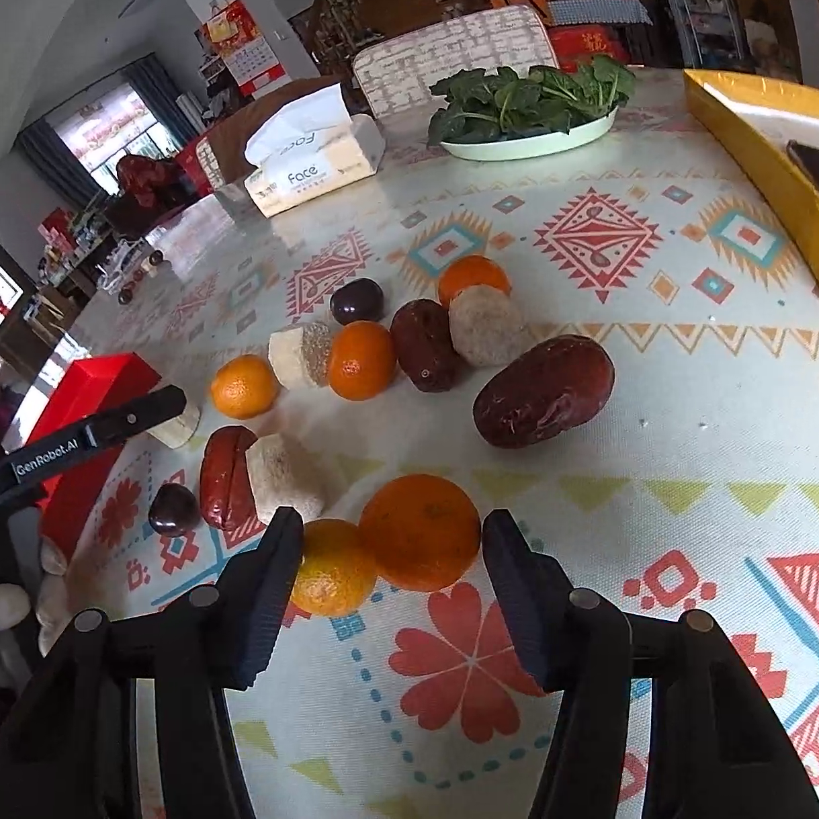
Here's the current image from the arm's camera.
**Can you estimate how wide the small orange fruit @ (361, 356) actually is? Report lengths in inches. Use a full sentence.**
A gripper closing on the small orange fruit @ (361, 356) needs an opening of about 1.1 inches.

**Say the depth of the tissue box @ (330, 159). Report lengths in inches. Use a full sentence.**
The tissue box @ (330, 159) has a depth from the camera of 13.8 inches.

